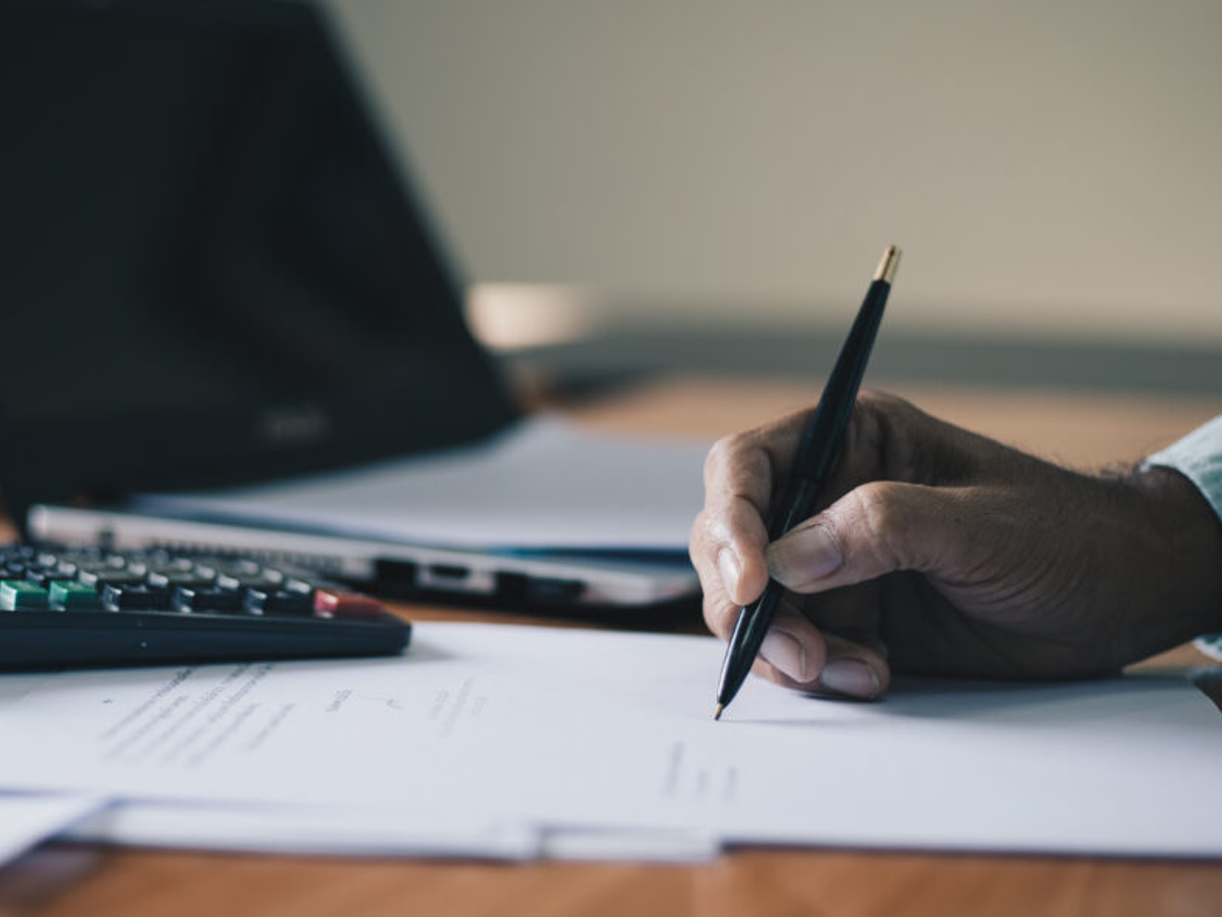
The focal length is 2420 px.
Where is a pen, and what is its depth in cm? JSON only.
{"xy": [809, 473], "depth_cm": 54.2}
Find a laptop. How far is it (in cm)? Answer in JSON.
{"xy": [185, 264], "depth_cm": 79.8}
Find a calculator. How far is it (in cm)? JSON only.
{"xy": [34, 597], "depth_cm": 52.3}
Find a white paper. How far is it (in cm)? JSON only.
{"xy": [649, 748], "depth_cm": 48.2}
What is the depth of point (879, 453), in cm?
57.1
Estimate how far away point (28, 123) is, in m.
0.745
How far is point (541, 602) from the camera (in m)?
0.602
